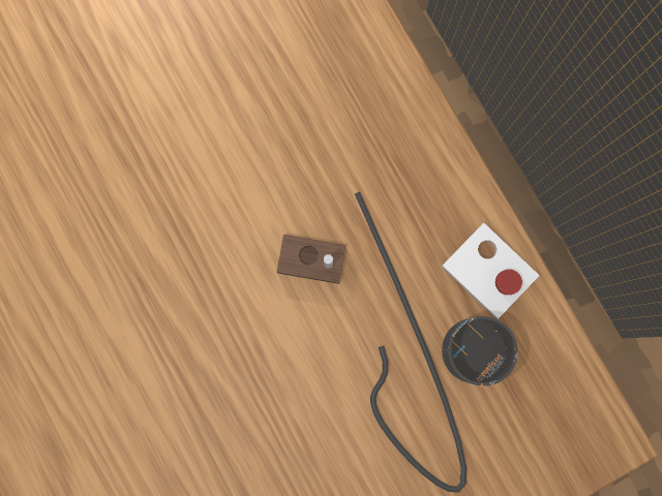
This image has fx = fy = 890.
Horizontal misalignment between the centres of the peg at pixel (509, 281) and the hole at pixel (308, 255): 0.215 metres
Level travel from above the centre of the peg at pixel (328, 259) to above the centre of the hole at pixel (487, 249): 0.171 metres
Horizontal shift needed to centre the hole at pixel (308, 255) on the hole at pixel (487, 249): 0.192 metres
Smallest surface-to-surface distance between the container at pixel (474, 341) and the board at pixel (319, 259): 0.126 metres
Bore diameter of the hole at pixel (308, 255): 0.021 metres
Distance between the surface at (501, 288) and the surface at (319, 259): 0.195 metres
